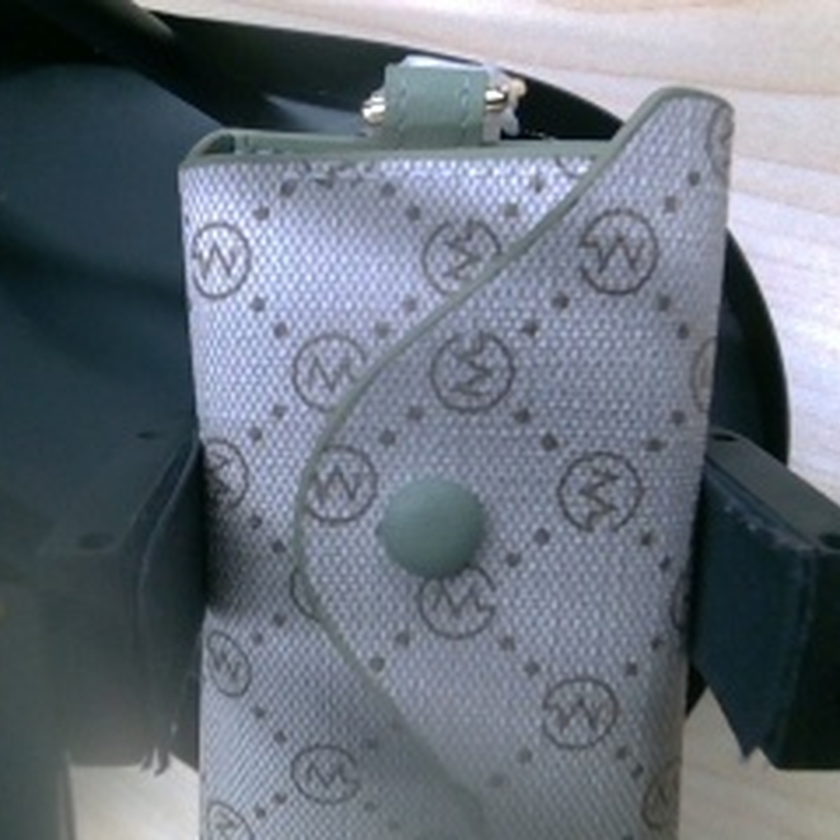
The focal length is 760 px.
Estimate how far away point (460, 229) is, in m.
0.068
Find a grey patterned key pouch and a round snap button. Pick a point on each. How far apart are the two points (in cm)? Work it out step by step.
Grey patterned key pouch: at (456, 285), depth ≈ 6.9 cm
Round snap button: at (428, 530), depth ≈ 7.0 cm
Difference across the image ≈ 2.3 cm
Depth difference = 7.0 - 6.9 = 0.1 cm
Straight-line distance = √(difference across the image² + depth difference²) = √(2.3² + 0.1²) = 2.3 cm
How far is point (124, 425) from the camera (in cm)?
20.6
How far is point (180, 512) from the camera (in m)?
0.075
